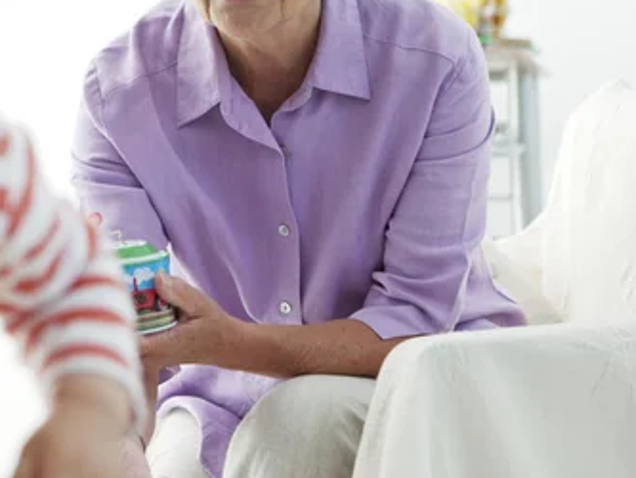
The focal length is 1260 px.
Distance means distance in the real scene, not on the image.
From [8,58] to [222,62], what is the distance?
2.44 metres

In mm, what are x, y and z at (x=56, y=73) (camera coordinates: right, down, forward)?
(-798, -504, 3797)

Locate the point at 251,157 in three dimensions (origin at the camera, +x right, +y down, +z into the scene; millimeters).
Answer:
(-80, -97, 1492)

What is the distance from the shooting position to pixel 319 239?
149 cm

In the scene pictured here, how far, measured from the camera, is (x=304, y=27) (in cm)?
152

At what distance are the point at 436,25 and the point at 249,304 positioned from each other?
41 centimetres

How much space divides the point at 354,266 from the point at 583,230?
509 mm

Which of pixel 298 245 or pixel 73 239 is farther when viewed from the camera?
pixel 298 245

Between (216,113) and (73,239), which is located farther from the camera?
(216,113)

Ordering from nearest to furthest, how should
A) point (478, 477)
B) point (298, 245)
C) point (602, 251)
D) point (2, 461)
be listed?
point (478, 477) < point (298, 245) < point (602, 251) < point (2, 461)

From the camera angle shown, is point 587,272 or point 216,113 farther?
point 587,272

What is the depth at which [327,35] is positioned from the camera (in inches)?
59.2

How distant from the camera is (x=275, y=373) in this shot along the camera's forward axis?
4.49ft

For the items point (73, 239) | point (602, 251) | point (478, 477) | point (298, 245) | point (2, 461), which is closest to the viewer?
point (73, 239)

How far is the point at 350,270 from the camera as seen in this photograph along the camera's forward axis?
1.51 m

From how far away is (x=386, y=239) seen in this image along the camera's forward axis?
4.93ft

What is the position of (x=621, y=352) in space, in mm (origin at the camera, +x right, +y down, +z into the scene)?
(288, 107, 1200)

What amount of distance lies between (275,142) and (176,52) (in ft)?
0.62

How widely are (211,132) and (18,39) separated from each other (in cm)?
246

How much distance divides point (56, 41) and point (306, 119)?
2501mm

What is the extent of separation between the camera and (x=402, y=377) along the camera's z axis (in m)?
1.10

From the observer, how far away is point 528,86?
10.7 ft

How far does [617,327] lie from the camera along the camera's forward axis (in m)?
1.22
